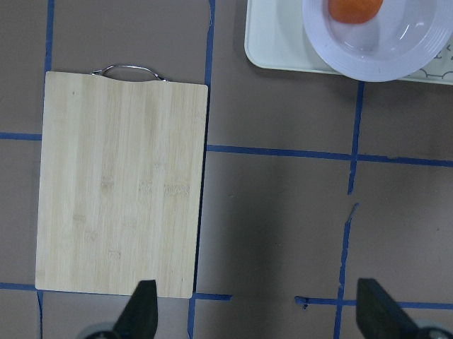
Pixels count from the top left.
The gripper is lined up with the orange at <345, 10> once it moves 145 mm to the right and 243 mm up.
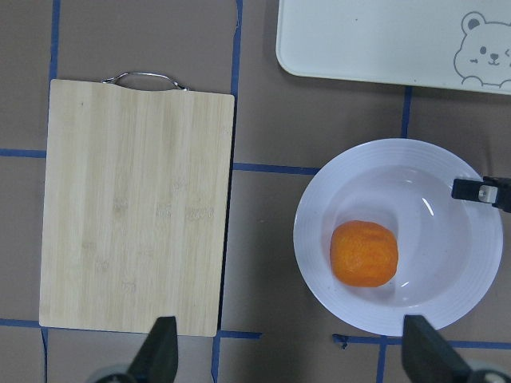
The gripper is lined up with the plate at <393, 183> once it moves 166 mm to the right and 32 mm up.
